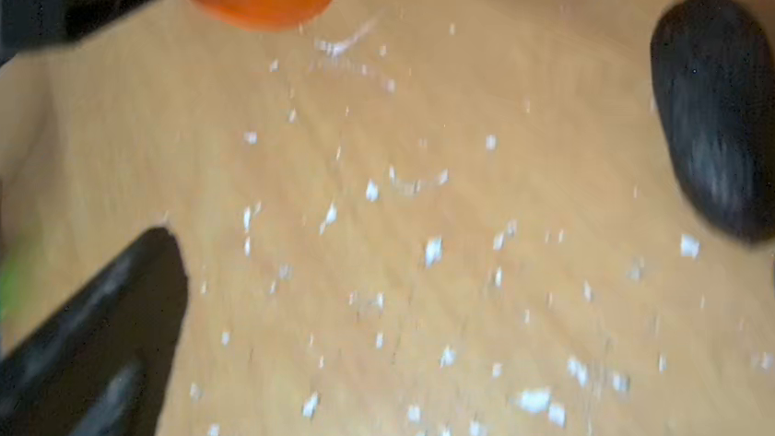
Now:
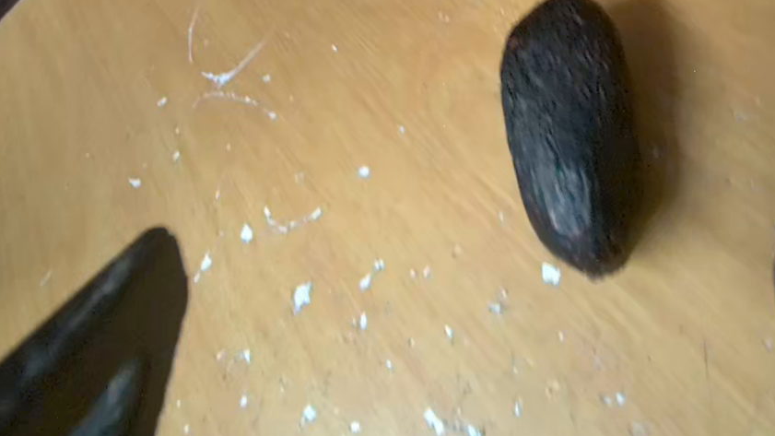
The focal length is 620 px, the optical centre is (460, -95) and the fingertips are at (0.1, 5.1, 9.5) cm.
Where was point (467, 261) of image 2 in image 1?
[602, 230]
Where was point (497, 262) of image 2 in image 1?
[633, 232]
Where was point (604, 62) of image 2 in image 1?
[759, 54]
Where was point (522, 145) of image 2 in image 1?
[680, 122]
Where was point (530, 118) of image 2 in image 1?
[689, 98]
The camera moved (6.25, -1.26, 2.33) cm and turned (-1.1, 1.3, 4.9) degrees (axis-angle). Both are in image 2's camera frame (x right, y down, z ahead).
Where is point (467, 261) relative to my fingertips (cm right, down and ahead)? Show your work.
In image 1: (602, 230)
Lens distortion: small
Corrected for the turn = (602, 230) rotated by (1.1, -1.3, -4.9) degrees = (612, 201)
Shift in x = 612 - 467 = 145 px
Pixels from centre = 612 - 460 = 152 px
Depth = (focal length * move right - pixels from centre * move ahead) / shift = (620 * 6.25 - 152 * 2.33) / 145 = (3875 - 354.16) / 145 = 3520.84 / 145 = 24.3 cm
Right of the camera: about 0.3 cm
Down from the camera: about 13.0 cm
From the fingertips = (right, down, depth) - fingertips = (0.3, 13.0, 24.3) - (0.1, 5.1, 9.5) = (0.2, 7.9, 14.8) cm
Between the fingers? no
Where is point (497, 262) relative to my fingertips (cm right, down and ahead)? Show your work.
In image 1: (633, 232)
Lens distortion: small
Corrected for the turn = (633, 232) rotated by (1.1, -1.3, -4.9) degrees = (643, 200)
Shift in x = 643 - 497 = 146 px
Pixels from centre = 643 - 460 = 183 px
Depth = (focal length * move right - pixels from centre * move ahead) / shift = (620 * 6.25 - 183 * 2.33) / 146 = (3875 - 426.39) / 146 = 3448.61 / 146 = 23.6 cm
Right of the camera: about 1.4 cm
Down from the camera: about 12.7 cm
From the fingertips = (right, down, depth) - fingertips = (1.4, 12.7, 23.6) - (0.1, 5.1, 9.5) = (1.3, 7.6, 14.1) cm
Between the fingers? no
